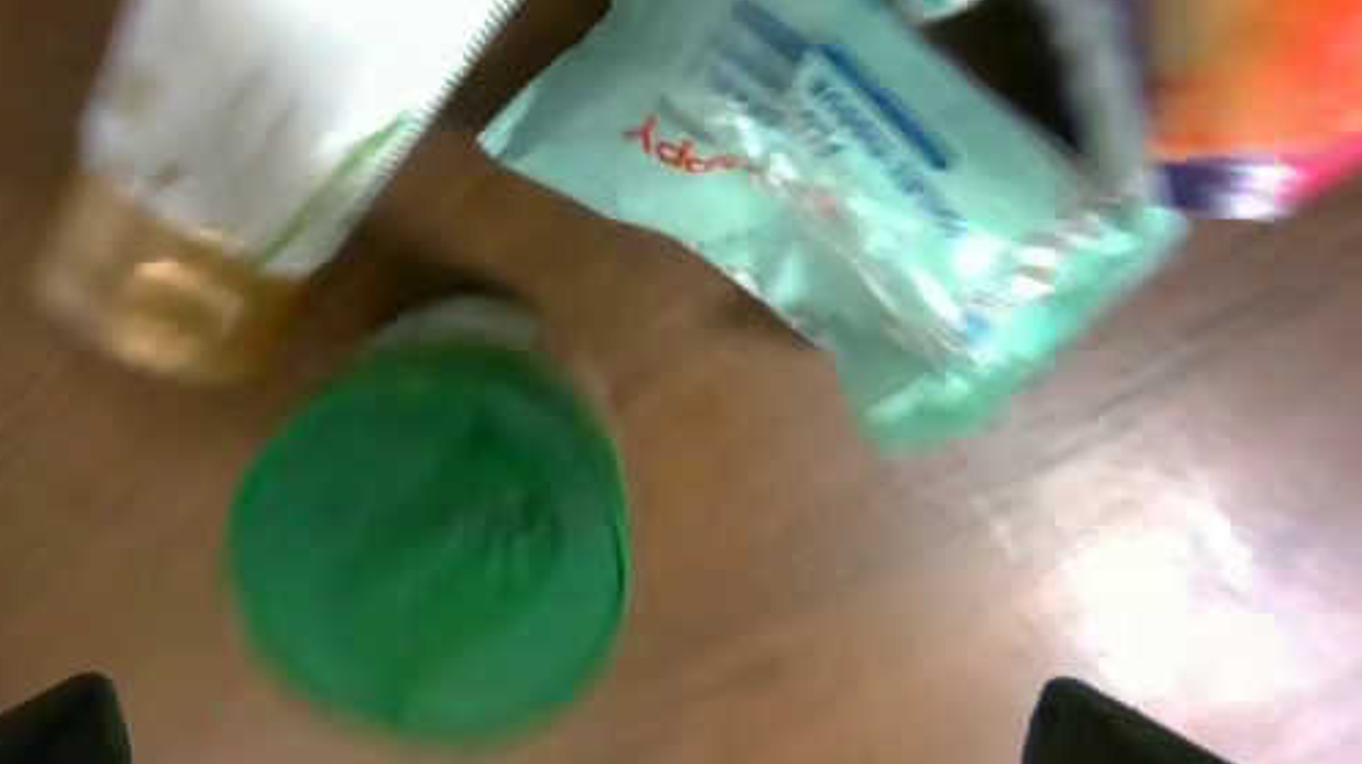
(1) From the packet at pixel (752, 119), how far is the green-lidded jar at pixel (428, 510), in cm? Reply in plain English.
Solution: About 9.3 cm apart.
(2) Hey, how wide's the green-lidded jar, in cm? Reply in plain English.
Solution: I'd say 6.5 cm.
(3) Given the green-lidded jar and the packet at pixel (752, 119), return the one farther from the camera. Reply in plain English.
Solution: The packet is more distant.
